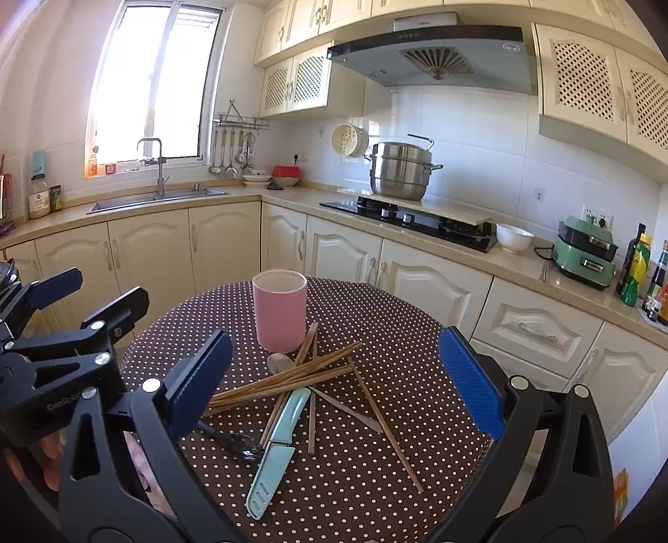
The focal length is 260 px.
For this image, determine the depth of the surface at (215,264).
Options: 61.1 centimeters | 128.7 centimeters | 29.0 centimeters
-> 128.7 centimeters
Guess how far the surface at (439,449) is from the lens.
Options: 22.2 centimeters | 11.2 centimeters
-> 22.2 centimeters
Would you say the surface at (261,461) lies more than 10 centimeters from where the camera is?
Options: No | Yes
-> Yes
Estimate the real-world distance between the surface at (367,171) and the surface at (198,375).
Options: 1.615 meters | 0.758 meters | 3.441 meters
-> 1.615 meters
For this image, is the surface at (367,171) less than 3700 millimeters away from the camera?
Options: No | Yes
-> Yes
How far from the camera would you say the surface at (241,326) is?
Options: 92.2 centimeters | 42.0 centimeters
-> 42.0 centimeters
